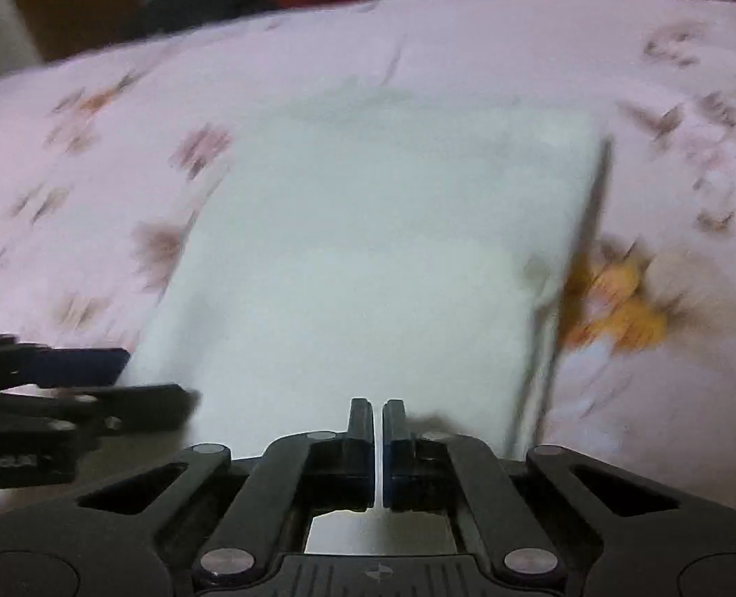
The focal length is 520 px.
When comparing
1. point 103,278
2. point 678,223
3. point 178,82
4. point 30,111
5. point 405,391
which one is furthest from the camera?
point 30,111

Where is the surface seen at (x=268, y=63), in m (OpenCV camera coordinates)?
(-0.092, -0.215, 0.433)

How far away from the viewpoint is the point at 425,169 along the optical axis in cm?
25.9

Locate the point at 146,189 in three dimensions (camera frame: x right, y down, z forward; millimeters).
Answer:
(-160, -78, 344)

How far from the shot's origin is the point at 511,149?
0.259m

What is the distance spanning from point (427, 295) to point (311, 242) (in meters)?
0.059

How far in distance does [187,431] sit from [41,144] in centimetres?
43.6

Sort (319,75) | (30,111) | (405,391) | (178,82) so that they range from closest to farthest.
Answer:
(405,391) < (319,75) < (178,82) < (30,111)

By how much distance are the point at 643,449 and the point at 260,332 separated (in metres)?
0.160

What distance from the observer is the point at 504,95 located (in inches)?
12.96

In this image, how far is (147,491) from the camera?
77 mm

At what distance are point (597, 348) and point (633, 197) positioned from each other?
10.2 centimetres

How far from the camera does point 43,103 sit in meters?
0.527

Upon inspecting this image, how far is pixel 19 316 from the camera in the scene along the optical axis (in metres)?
0.293

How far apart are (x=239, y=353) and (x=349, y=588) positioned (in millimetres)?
159

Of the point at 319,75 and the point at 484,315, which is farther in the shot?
the point at 319,75

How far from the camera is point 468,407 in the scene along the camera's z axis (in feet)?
0.583

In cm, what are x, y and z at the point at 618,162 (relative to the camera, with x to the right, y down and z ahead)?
(14.6, -8.0, 27.0)

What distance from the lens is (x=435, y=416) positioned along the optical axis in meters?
0.176

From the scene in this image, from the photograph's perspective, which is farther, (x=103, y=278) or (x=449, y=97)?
(x=449, y=97)

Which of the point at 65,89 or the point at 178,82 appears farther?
the point at 65,89

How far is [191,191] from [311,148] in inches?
3.84

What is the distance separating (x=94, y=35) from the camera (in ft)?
6.314
